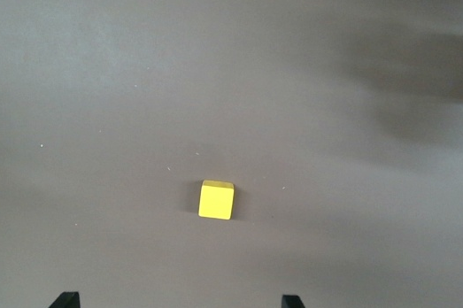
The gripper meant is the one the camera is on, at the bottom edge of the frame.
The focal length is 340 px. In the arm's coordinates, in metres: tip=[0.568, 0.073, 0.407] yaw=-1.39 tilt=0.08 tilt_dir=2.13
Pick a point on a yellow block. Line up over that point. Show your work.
Yellow block: pixel (217, 194)
Going straight down, the gripper lands at: (215, 178)
Error right in the picture: about 0.004 m
Error up in the picture: about -0.018 m
Picture right, in the arm's axes = (cos(yaw), sin(yaw)) = (cos(-1.39), sin(-1.39)) = (0.180, -0.984)
Picture up, in the arm's axes = (-sin(yaw), cos(yaw)) = (0.984, 0.180)
Move = error right * picture right + error up * picture up = 0.004 * (0.180, -0.984) + (-0.018) * (0.984, 0.180) = (-0.017, -0.007) m
New position = tip + move = (0.568, 0.073) + (-0.017, -0.007) = (0.551, 0.066) m
Distance to move = sqrt((-0.017)^2 + (-0.007)^2) = 0.018 m
Lined up before the move (within 0.02 m)? 0.018 < 0.02, so yes
